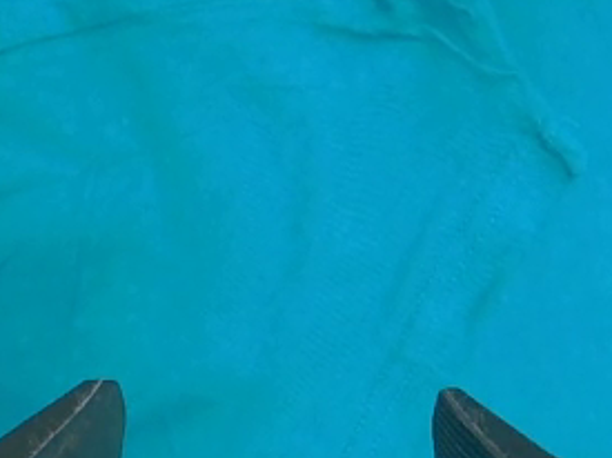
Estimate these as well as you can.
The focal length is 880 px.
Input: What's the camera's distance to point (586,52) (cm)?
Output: Maybe 26.8 centimetres.
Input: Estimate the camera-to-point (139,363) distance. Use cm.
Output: That's 22.0 centimetres.
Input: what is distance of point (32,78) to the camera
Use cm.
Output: It's about 21.0 centimetres away.
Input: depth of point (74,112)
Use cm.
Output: I'd say 21.4 centimetres.
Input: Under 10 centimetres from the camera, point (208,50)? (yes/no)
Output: No.
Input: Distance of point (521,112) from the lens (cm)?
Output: Depth: 26.0 centimetres.
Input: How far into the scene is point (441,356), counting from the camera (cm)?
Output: Estimated at 25.2 centimetres.
